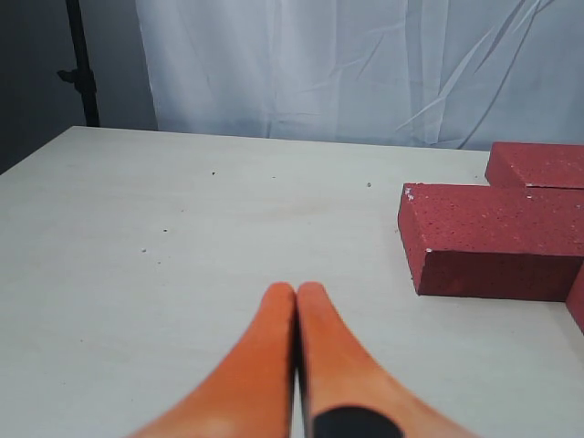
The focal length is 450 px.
Seen from the camera, the dark stand at x=80, y=63 lies at a depth of 0.709 m.
The direct distance between the spot at x=328, y=246 and the dark stand at x=80, y=63 works out to 0.514 m.
Seen from the camera, the spot at x=347, y=67 lies at a depth of 0.678 m.
The actual distance between the spot at x=397, y=317 and the spot at x=276, y=63 is close to 0.448 m.
